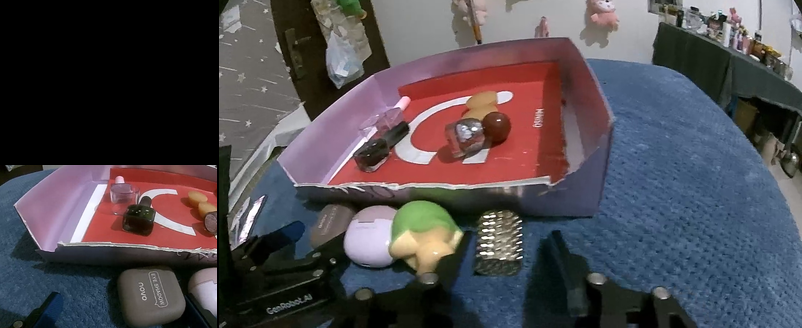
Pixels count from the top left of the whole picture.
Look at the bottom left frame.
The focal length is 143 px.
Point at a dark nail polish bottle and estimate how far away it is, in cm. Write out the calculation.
Position in the image: (138, 219)
Endpoints: (125, 211), (154, 217)
Apparent size = √((154 − 125)² + (217 − 211)²) = 30 px
Actual size ≈ 3.4 cm
Depth = focal length × actual size / apparent size = 143 × 3.4 / 30 = 16.2 cm
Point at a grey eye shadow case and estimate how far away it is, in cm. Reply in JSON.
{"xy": [149, 297], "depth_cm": 9.6}
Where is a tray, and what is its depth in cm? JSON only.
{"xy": [145, 253], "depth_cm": 10.1}
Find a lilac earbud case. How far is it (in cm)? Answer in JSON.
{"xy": [214, 293], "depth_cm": 8.6}
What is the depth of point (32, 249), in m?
0.148
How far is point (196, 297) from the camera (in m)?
0.093
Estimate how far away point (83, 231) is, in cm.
16.7
